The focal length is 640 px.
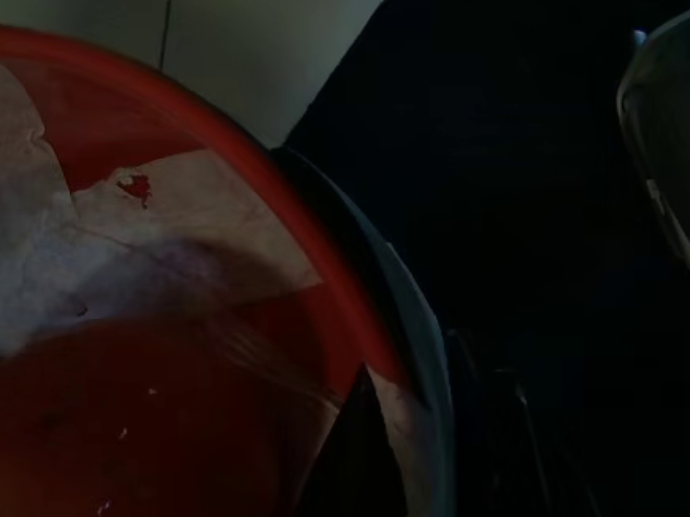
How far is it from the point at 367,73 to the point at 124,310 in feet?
1.337

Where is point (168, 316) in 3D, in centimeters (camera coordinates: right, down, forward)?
(-3.5, 1.2, 13.0)

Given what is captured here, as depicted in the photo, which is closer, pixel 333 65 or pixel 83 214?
pixel 83 214

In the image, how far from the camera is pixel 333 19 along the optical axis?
1.655 feet

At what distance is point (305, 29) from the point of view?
1.680ft

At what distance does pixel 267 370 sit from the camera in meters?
0.125

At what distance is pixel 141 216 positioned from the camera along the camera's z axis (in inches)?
4.87

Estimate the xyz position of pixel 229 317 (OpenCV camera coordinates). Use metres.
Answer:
(-0.023, 0.012, 0.128)

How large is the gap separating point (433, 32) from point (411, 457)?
1.506ft

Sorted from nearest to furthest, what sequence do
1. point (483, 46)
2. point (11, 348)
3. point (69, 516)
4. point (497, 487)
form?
1. point (497, 487)
2. point (69, 516)
3. point (11, 348)
4. point (483, 46)

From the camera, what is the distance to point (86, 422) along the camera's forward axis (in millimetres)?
106

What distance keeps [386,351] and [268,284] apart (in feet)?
0.172

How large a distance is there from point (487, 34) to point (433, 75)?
50 mm

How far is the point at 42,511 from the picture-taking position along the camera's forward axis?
3.91 inches

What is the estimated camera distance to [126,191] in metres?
0.120

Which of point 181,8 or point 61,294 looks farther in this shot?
point 181,8

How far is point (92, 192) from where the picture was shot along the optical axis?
0.401 feet

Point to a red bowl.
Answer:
[189, 153]
